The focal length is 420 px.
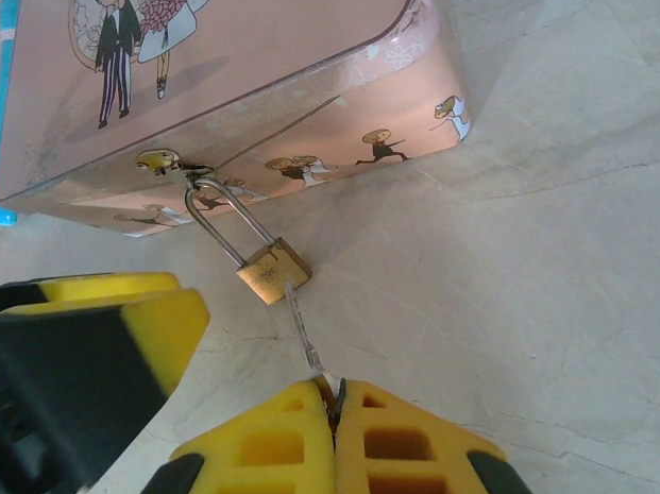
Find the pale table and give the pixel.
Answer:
[502,260]

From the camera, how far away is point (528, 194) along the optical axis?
17.8 cm

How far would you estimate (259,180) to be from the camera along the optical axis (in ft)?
0.699

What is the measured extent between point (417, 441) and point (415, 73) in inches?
4.61

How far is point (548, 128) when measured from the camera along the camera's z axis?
179 mm

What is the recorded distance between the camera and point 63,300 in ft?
0.636

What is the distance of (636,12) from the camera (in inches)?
6.78

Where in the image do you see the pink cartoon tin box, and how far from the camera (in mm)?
(310, 58), 136 mm

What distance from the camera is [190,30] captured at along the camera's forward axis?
171mm

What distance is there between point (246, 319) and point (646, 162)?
0.652 ft

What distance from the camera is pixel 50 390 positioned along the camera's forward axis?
0.119m

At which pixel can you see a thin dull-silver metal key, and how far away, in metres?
(304, 333), 0.211 metres

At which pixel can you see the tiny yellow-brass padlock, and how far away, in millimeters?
[273,271], 208 millimeters

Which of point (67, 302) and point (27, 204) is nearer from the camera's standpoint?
point (67, 302)

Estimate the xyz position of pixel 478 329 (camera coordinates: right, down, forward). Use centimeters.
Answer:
(6.3, 3.5, 17.6)

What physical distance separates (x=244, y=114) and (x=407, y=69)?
0.197 ft

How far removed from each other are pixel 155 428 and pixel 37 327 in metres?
0.162

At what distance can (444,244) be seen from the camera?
7.49 inches

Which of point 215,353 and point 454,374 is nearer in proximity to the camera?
point 454,374

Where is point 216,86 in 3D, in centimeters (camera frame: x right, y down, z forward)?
(-4.3, -6.0, 15.6)

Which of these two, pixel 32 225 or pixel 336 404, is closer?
pixel 336 404
